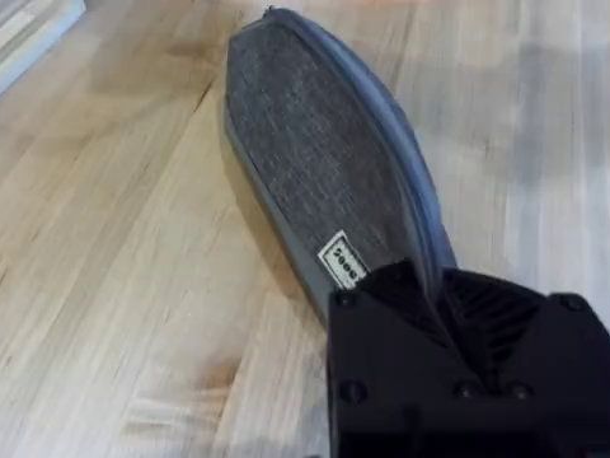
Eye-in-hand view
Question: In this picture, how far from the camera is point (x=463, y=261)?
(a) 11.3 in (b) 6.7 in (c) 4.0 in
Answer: (a)

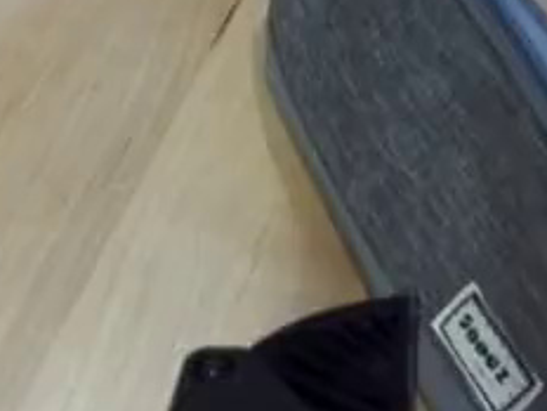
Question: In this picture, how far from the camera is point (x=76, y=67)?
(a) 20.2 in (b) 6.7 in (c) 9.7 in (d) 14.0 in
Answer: (d)

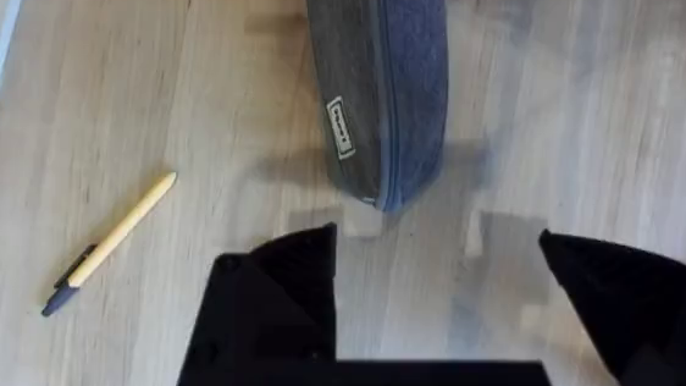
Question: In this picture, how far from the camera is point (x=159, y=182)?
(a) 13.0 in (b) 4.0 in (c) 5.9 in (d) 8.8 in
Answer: (a)

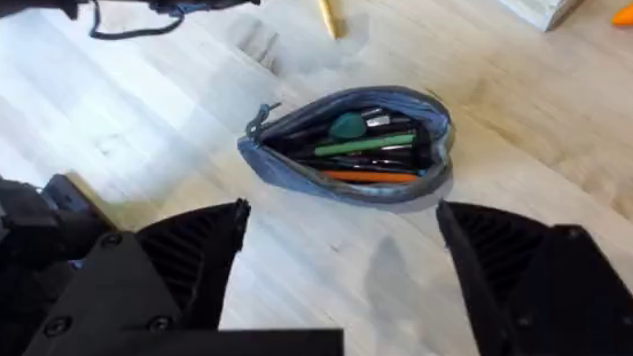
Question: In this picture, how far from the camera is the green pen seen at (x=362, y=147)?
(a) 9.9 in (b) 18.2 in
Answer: (b)

